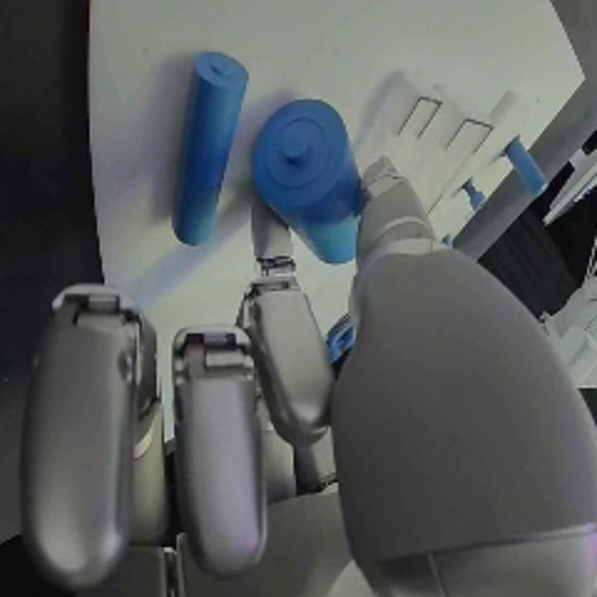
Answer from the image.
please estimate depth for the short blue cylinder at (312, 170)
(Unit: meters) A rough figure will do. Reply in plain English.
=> The camera is separated from the short blue cylinder at (312, 170) by 0.10 m.
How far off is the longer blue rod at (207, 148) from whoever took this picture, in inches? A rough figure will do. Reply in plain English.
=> Along the camera's viewing axis, the longer blue rod at (207, 148) is 3 in out.
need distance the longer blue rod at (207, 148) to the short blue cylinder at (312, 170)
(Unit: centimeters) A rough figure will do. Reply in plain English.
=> The 3D distance between the longer blue rod at (207, 148) and the short blue cylinder at (312, 170) comes to 3 cm.
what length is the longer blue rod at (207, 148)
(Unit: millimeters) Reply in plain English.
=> The estimate for the length of the longer blue rod at (207, 148) is 50 mm.
